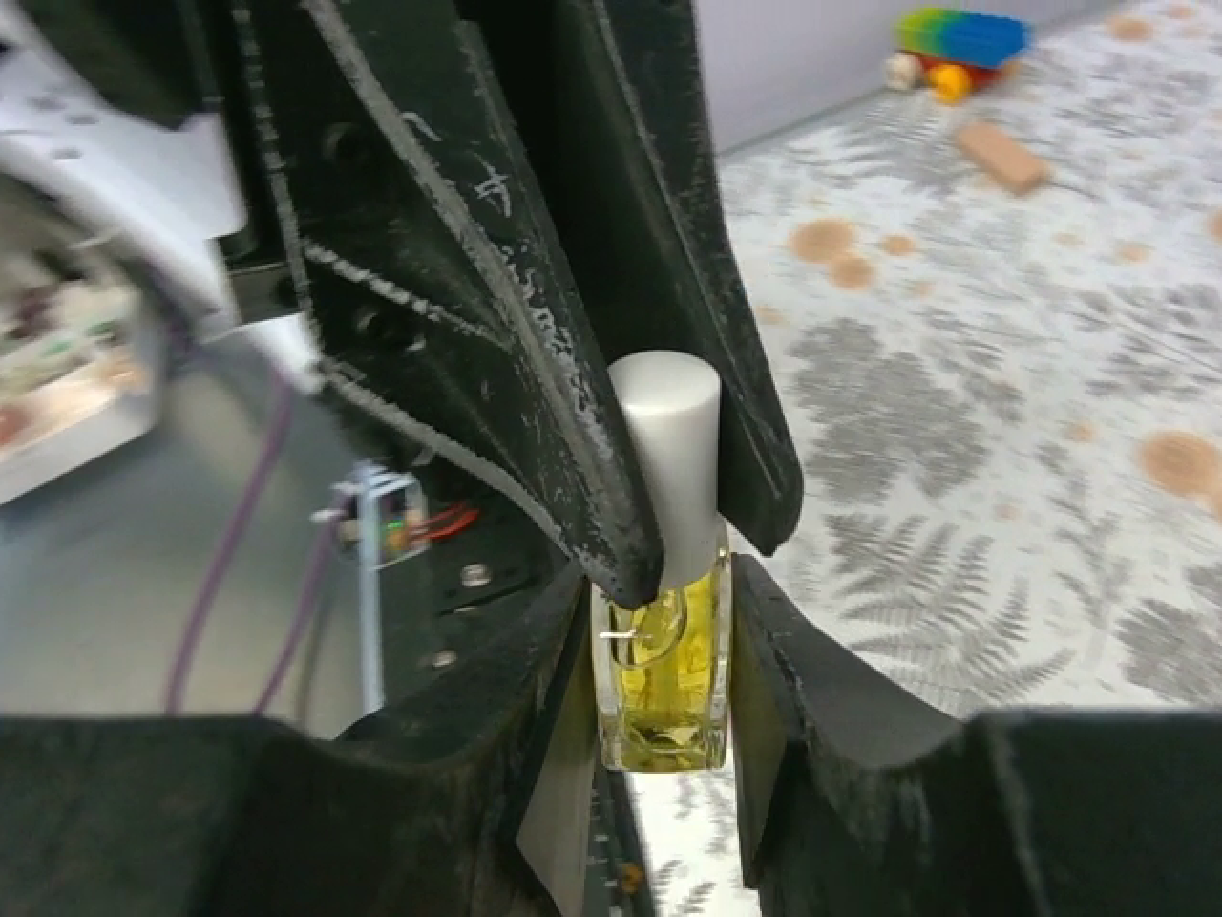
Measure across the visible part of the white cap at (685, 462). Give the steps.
True span ≈ 3.0 cm
Edges: (659, 351), (709, 563)
Span in the image = sqrt((709 - 659)^2 + (563 - 351)^2) = 218 px
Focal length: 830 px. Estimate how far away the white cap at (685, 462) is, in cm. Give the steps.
Depth = focal length * true span / span in the image = 830 * 3.0 / 218 = 11.4 cm
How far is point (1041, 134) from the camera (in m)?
0.60
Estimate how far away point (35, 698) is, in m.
0.57
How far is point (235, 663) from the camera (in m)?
0.54
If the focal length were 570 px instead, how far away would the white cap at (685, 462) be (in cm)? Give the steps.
Depth = focal length * true span / span in the image = 570 * 3.0 / 218 = 7.8 cm
